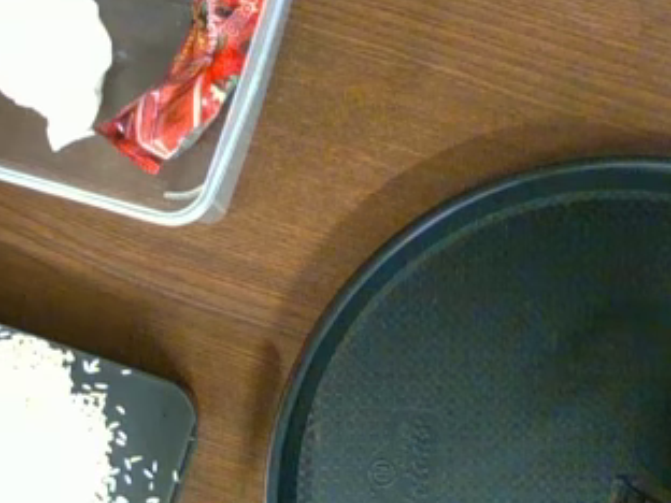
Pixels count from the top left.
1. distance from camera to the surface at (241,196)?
Roughly 39.7 centimeters.
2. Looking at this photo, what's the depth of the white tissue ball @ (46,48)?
37.7 centimeters or so.
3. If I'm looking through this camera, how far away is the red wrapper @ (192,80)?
36.7 centimeters or so.
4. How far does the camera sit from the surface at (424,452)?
Approximately 37.8 centimeters.
